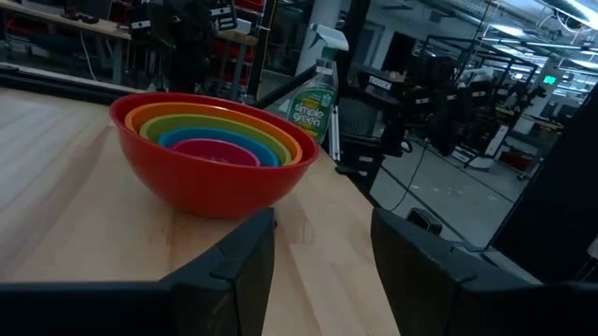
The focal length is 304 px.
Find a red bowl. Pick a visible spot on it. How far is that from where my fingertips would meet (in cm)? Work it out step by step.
Where the fingertips would meet: at (329, 223), depth ≈ 11.0 cm
Red bowl: at (210, 177), depth ≈ 30.0 cm
Forward = object depth − fingertip depth = 30.0 − 11.0 = 19.0 cm
Right of the fingertips ≈ -10.0 cm
Down from the fingertips ≈ -1.2 cm
Straight-line distance = √(forward² + right² + down²) = √(19.0² + (-10.0)² + (-1.2)²) = 21.5 cm
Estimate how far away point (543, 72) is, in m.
4.105
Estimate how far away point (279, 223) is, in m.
0.421
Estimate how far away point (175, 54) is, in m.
0.620
